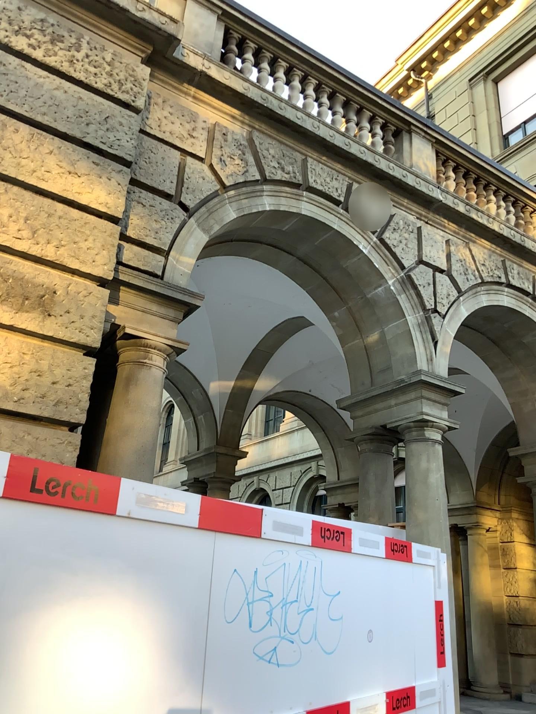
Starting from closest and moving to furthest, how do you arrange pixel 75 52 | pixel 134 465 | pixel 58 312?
pixel 58 312
pixel 134 465
pixel 75 52

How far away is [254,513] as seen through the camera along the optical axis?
10.1ft

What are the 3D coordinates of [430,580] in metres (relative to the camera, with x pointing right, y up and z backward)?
(1.34, -1.90, -4.90)

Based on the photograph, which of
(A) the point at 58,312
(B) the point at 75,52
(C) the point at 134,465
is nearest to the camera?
(A) the point at 58,312

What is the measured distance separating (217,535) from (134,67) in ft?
12.4

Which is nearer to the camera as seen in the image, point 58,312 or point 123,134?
point 58,312

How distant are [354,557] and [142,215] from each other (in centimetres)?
293

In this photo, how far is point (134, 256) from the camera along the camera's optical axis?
14.3 feet

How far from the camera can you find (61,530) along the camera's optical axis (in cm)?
216

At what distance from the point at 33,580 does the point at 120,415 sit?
2.18 m

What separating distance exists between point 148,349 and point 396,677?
9.63 feet

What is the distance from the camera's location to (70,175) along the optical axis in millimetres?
4133

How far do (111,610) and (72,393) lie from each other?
1.71 metres

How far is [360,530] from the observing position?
4.01m

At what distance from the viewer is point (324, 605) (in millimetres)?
3523

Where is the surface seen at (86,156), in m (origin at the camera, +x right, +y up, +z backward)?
(-1.30, 1.39, -4.28)

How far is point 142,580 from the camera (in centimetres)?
244

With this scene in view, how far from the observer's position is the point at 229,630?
9.32 feet

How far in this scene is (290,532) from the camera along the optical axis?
3.36 metres

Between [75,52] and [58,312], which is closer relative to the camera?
[58,312]

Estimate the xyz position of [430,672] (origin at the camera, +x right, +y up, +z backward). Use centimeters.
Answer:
(131, -259, -475)

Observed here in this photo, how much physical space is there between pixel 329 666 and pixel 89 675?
5.93 feet
